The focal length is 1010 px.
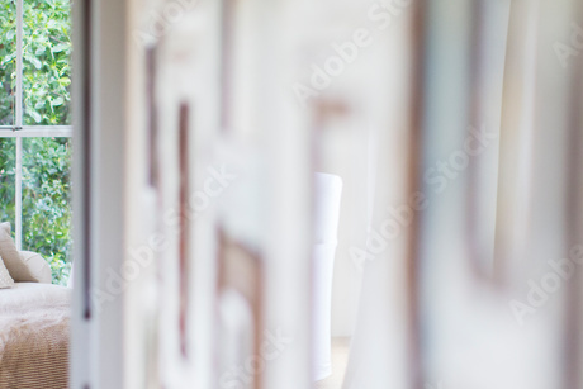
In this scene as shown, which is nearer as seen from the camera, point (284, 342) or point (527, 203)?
point (527, 203)

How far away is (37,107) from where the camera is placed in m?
5.49

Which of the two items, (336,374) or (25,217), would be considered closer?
(336,374)

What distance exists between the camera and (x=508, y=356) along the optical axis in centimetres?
48

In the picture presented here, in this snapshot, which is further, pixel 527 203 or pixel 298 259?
pixel 298 259

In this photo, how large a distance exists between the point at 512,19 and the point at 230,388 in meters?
0.49

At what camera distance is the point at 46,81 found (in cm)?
550

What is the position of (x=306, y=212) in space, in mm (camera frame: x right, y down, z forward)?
(10, 12, 691)

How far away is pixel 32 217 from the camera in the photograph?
5537mm

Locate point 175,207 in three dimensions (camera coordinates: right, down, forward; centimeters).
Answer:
(-12, 1, 103)

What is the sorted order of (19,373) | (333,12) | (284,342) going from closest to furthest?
(333,12) < (284,342) < (19,373)

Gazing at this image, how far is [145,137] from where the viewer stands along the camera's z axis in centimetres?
112

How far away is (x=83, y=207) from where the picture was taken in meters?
1.16

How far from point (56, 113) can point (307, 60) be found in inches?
198

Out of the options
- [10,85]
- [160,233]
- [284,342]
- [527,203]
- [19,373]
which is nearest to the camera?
[527,203]

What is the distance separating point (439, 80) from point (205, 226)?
0.46m

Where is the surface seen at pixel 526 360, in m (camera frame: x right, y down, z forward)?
(0.11, 0.08, 0.48)

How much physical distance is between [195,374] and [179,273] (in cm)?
11

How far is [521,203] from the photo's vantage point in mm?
487

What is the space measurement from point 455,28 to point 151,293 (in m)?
0.67

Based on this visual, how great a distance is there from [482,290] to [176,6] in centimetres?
61

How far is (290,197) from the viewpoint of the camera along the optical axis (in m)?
0.72

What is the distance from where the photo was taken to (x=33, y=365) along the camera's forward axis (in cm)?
353
